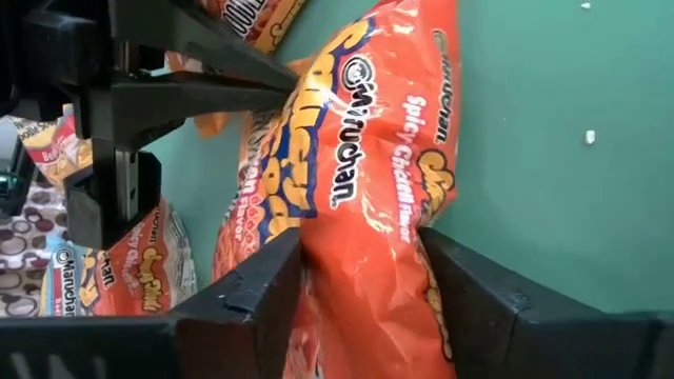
So how far away from us is point (473, 31) in this picture?
About 118 mm.
Judge whether point (280, 139) lies more than 53 mm away from the camera. (yes/no)
Yes
I'm trying to figure out if point (114, 25) or point (132, 158) is closer to the camera. Which?
Point (114, 25), I think.
I need the actual distance from point (404, 296) to point (597, 45), not the on-screen one.
87 mm
Find the depth of point (597, 45).
Somewhere near 94 mm.
Let me know how far beyond point (404, 296) point (71, 266) sits along the viewing direction.
Depth difference is 149 mm.
What is the Euclidean distance between point (473, 31) and point (280, 139)?
I get 76 mm.
